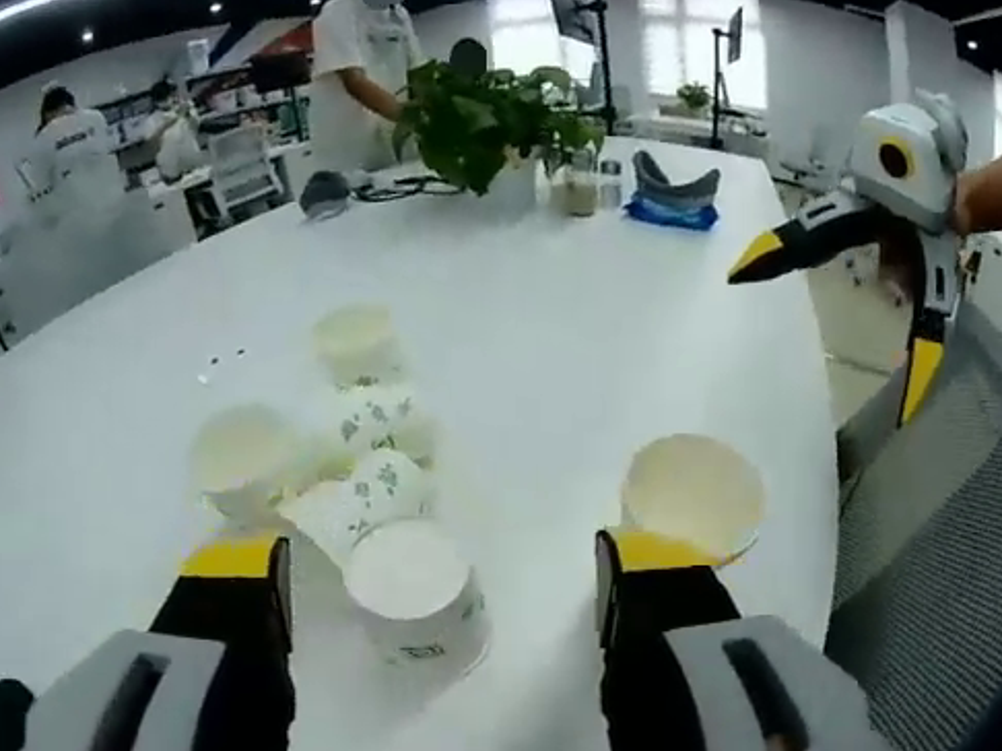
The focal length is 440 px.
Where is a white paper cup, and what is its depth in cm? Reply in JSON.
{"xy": [357, 345], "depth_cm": 31.8}
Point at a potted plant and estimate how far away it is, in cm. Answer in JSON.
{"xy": [481, 126], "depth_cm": 65.2}
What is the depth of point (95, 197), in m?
1.595
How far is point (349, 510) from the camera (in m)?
0.210
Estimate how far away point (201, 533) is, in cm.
26.8
